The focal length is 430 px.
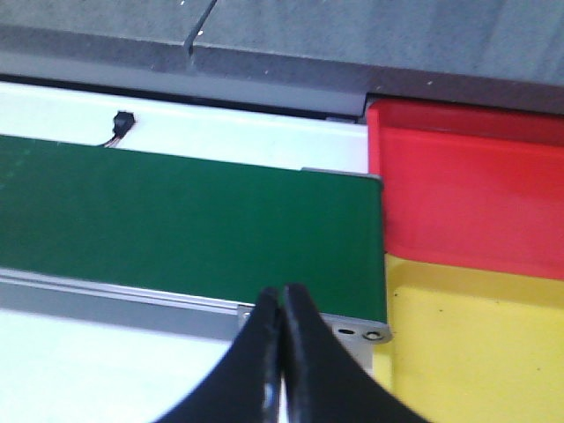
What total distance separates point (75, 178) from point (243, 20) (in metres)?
0.304

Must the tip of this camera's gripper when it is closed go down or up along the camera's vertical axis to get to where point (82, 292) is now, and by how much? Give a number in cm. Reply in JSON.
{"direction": "down", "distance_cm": 3.9}

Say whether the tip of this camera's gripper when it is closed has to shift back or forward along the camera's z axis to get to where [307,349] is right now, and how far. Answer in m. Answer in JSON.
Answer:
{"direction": "back", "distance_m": 0.035}

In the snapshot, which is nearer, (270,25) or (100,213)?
(100,213)

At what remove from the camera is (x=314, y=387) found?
69mm

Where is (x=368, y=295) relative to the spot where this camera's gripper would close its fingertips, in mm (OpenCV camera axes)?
(65, 40, 215)

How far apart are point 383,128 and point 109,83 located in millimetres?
376

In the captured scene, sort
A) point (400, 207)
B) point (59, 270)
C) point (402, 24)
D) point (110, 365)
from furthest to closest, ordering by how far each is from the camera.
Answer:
point (402, 24) → point (400, 207) → point (110, 365) → point (59, 270)

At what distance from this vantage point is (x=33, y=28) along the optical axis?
1.744 feet

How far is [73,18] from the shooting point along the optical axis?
0.546m

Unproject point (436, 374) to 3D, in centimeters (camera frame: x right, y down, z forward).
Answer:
(13.0, 14.3, 36.1)

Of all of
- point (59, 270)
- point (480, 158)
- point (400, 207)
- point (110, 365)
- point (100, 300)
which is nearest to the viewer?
point (59, 270)

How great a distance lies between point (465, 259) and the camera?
401 millimetres

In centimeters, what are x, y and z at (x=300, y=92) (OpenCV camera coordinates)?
(2.8, -14.1, 56.4)

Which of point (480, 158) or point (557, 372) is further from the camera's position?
point (480, 158)

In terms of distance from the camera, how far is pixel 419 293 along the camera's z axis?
1.345 feet

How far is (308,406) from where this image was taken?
0.210ft

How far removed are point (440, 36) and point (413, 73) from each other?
9.7cm

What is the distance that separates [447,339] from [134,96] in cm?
49.2

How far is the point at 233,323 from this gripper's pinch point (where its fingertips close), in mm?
285

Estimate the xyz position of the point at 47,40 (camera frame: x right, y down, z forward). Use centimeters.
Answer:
(-28.8, -19.9, 54.3)

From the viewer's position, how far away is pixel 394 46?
1.757ft

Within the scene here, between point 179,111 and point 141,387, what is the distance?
1.171 feet

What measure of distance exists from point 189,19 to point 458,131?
14.75 inches

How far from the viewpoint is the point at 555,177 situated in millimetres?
524

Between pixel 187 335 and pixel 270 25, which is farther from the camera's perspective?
pixel 270 25

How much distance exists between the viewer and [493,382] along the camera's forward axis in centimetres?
35.8
